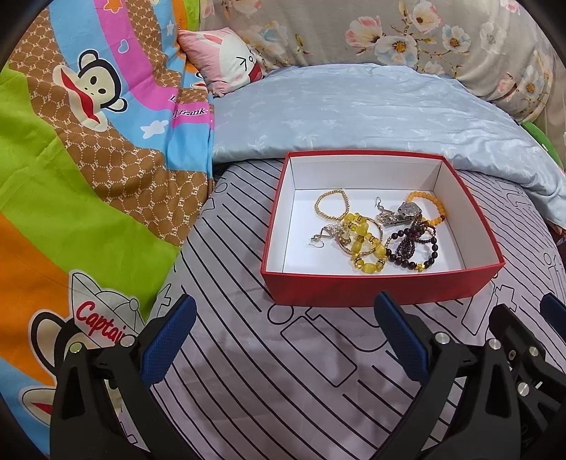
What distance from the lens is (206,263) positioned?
0.824 ft

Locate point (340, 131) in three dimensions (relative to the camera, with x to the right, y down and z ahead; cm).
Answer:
(10.4, -17.8, 35.7)

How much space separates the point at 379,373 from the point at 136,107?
60.3 centimetres

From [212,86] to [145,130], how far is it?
1.520ft

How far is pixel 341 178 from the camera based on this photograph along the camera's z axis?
292mm

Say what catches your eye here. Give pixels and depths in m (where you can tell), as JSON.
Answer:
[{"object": "bright cartoon-monkey quilt", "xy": [88, 170]}, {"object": "silver watch", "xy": [406, 211], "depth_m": 0.235}, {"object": "silver earring", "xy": [316, 241], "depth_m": 0.253}, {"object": "orange bead bracelet", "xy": [429, 209]}, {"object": "pink rabbit cushion", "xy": [226, 59], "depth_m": 0.624}, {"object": "thin gold bead bracelet", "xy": [330, 205]}]

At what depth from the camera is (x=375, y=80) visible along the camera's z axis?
2.127 feet

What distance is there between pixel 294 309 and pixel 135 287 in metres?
0.199

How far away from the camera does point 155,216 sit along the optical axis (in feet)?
1.088

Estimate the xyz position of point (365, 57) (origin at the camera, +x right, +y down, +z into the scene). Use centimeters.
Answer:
(39.3, -81.7, 73.7)

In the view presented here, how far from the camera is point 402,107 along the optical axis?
0.435m

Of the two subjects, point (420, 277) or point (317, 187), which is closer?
point (420, 277)

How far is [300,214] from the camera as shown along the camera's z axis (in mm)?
287

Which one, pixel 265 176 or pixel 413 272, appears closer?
pixel 413 272

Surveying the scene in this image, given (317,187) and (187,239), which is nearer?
(187,239)

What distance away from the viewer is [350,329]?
0.180m

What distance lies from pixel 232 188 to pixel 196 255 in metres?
0.132

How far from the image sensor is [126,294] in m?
0.205
